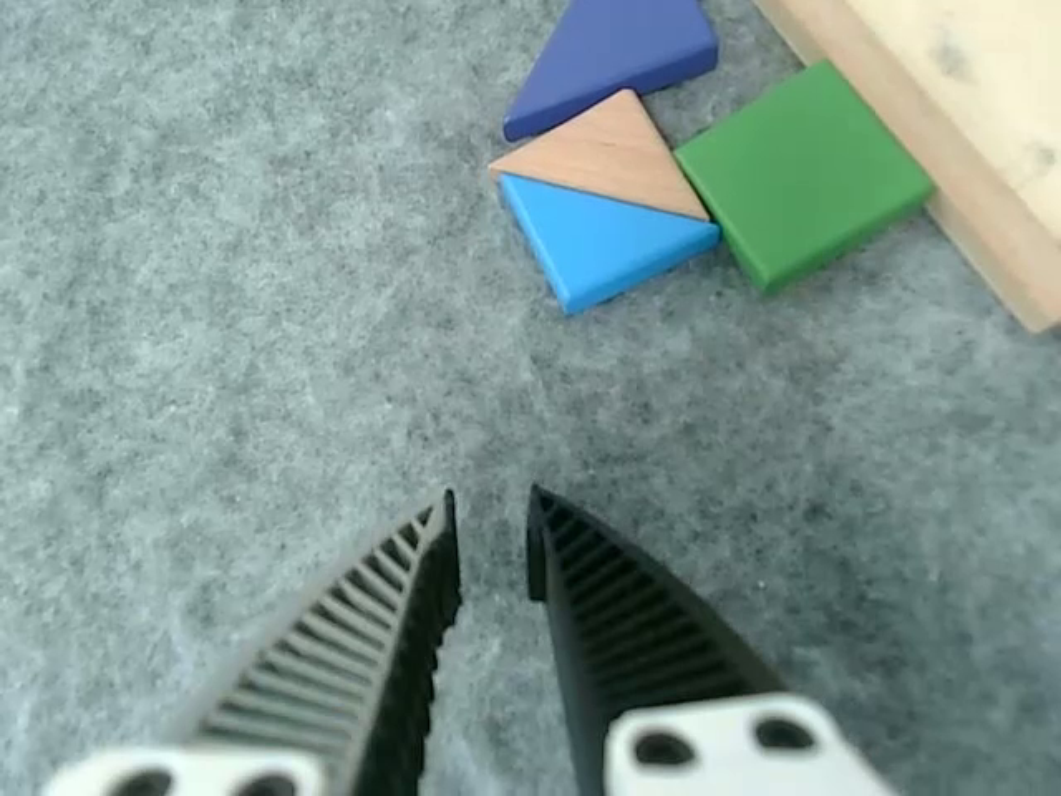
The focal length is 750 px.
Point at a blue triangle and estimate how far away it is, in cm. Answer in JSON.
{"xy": [599, 244], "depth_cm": 15.1}
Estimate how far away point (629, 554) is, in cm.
10.8
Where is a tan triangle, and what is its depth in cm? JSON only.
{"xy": [609, 153], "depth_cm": 15.5}
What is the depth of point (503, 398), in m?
0.16
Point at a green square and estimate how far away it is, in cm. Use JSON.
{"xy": [801, 174], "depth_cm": 14.7}
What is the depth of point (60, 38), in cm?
19.8
